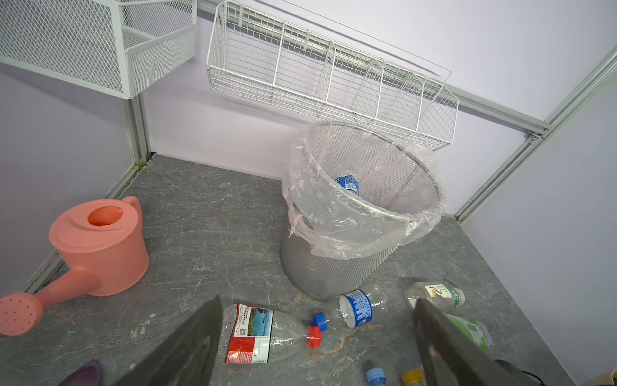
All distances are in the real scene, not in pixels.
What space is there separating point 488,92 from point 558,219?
1.356ft

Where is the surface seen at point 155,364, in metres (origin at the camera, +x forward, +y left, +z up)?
(0.061, 0.044, -0.046)

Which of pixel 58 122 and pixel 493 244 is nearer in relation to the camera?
pixel 58 122

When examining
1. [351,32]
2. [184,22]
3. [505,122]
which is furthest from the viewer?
[505,122]

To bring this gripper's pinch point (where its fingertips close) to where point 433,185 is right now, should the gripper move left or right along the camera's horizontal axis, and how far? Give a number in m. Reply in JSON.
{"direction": "right", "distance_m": 0.220}

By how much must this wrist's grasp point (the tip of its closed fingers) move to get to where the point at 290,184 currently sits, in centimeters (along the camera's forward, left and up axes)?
(22.1, 3.2, 5.8)

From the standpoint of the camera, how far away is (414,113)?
644 mm

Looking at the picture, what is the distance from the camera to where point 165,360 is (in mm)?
63

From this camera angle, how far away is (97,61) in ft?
0.840

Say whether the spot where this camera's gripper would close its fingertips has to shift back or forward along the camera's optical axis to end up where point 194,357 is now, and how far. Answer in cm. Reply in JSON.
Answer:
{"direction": "back", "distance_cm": 1.7}

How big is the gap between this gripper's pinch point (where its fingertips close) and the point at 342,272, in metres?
0.317

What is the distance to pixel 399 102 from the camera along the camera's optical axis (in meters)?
0.622

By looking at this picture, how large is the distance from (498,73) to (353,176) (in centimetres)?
49.3

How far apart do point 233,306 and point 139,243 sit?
0.185m

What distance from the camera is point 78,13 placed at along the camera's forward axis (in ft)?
0.758

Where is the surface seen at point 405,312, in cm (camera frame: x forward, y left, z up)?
(51.2, -21.8, -27.1)

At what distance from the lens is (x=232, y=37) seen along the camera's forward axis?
19.66 inches

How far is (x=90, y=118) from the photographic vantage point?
0.446 meters

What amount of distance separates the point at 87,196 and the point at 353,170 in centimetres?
59.5

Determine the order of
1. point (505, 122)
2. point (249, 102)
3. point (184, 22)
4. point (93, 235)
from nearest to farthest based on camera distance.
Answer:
1. point (93, 235)
2. point (184, 22)
3. point (249, 102)
4. point (505, 122)

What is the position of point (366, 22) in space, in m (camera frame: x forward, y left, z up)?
(0.501, -0.125, 0.360)

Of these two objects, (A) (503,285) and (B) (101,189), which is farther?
(A) (503,285)

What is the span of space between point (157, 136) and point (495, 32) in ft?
3.043

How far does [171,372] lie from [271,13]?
58.4 centimetres

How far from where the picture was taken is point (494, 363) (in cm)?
6.2

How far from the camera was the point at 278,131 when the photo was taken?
0.647 m

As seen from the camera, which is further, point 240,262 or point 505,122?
point 505,122
